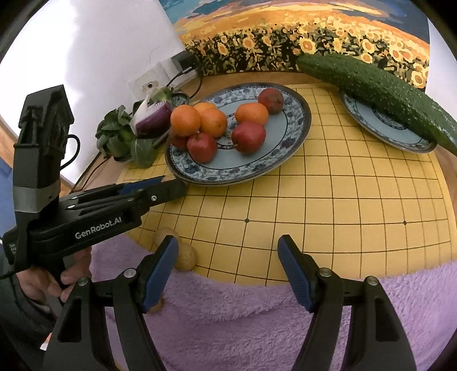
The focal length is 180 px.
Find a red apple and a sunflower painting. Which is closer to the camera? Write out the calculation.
Red apple: at (248, 135), depth ≈ 15.0 cm
Sunflower painting: at (234, 49), depth ≈ 26.4 cm
Depths: 15.0 < 26.4
Closer to the camera: red apple
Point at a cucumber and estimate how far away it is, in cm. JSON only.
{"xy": [359, 85], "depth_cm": 12.7}
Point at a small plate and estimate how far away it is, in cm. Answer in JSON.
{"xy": [288, 128], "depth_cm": 16.9}
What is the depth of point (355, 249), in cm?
9.9
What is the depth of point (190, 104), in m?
0.289
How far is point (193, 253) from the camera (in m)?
0.133
